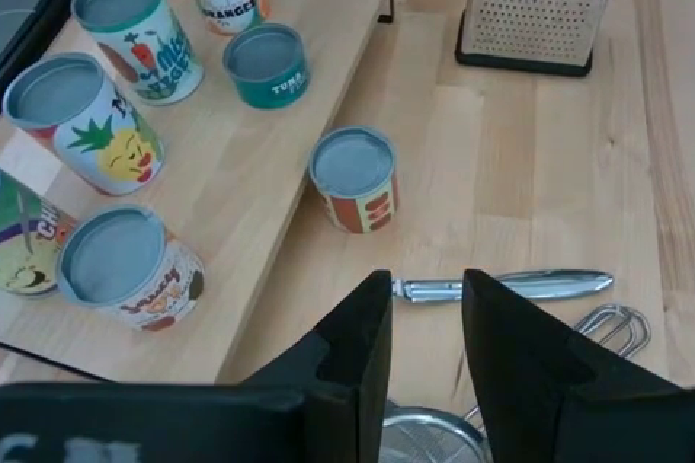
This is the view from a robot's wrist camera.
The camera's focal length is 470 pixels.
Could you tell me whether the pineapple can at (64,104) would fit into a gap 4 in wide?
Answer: Yep
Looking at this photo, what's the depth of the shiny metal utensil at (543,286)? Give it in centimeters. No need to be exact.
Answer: 34 cm
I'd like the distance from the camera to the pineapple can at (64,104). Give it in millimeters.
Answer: 303 mm
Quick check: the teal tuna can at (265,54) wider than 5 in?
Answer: Nope
